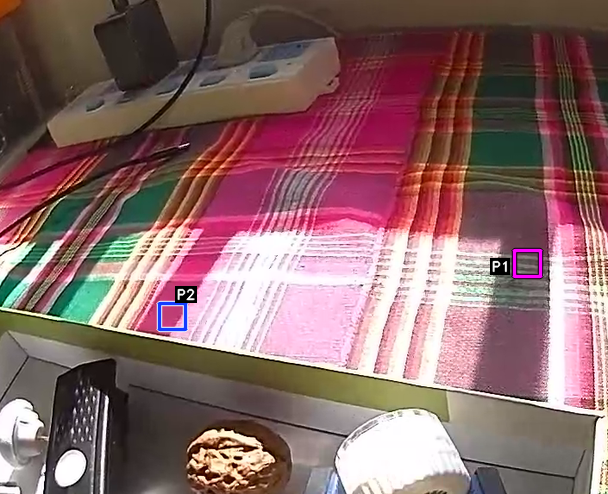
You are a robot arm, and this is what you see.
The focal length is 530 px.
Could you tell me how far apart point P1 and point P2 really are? Just about 14.6cm.
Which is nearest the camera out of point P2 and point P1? Going with point P1.
